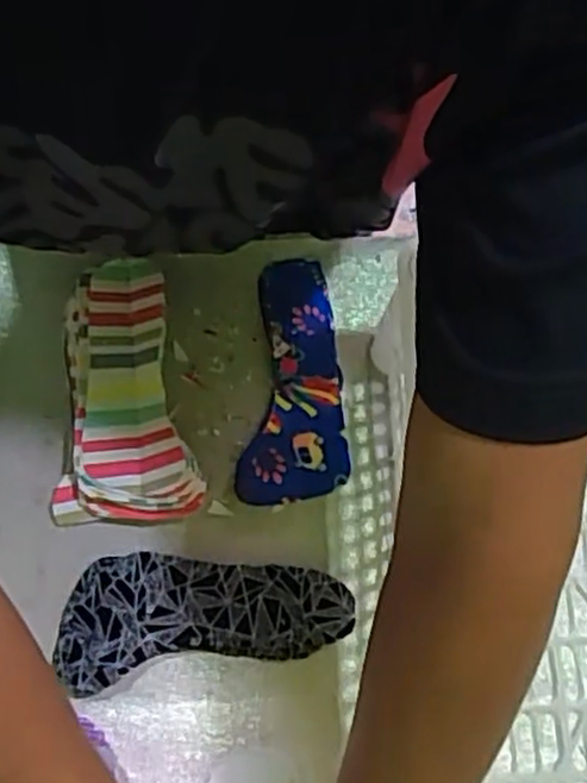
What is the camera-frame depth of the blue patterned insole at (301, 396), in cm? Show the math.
Edge pixels: (292, 258), (292, 502)
Physical size across the line of sight ~ 17.5 cm
Size in the image = 502 - 258 = 244 px
Focal length ~ 870 px
Depth = focal length * physical size / size in the image = 870 * 17.5 / 244 = 62.4 cm
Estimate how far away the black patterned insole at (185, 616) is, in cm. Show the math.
Edge pixels: (52, 652), (354, 597)
Physical size across the line of sight ~ 19.9 cm
Size in the image = sqrt((354 - 52)**2 + (652 - 597)**2) = 307 px
Depth = focal length * physical size / size in the image = 870 * 19.9 / 307 = 56.4 cm
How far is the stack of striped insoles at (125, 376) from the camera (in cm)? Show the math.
Edge pixels: (124, 259), (129, 524)
Physical size across the line of sight ~ 18.1 cm
Size in the image = sqrt((129 - 124)**2 + (524 - 259)**2) = 265 px
Depth = focal length * physical size / size in the image = 870 * 18.1 / 265 = 59.4 cm
